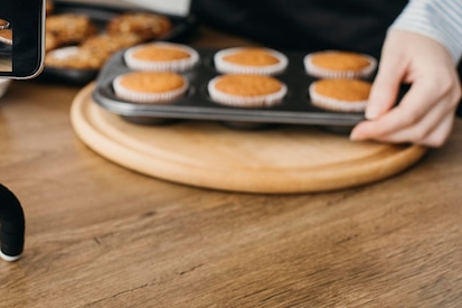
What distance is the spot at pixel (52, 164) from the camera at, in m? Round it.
0.94 m
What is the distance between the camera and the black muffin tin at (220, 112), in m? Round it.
0.97 m
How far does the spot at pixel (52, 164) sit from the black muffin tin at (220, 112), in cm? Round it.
15 cm
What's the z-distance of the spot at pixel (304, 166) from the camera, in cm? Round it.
92 cm
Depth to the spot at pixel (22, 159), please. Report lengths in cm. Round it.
95 cm
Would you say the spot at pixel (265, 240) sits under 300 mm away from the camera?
no
